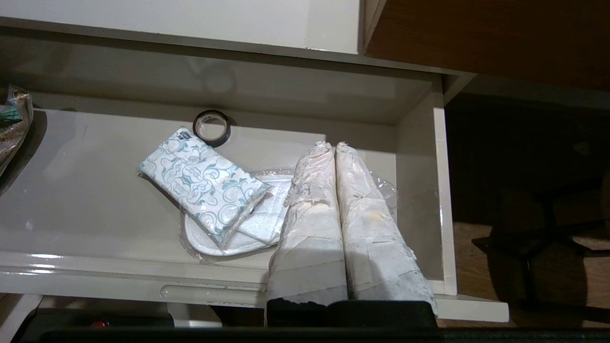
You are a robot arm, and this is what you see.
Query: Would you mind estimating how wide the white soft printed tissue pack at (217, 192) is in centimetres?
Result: 9.3 cm
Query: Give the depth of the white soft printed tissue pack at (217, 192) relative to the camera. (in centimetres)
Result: 43.5 cm
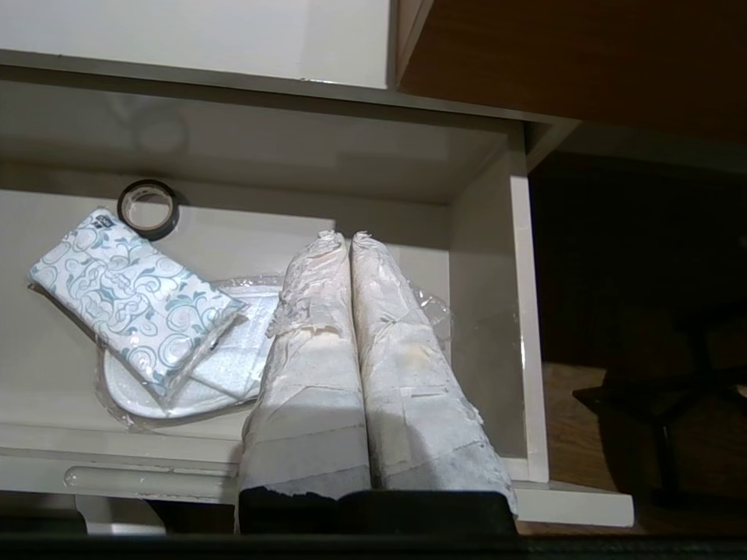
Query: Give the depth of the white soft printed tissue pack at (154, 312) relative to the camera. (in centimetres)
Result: 43.5 cm
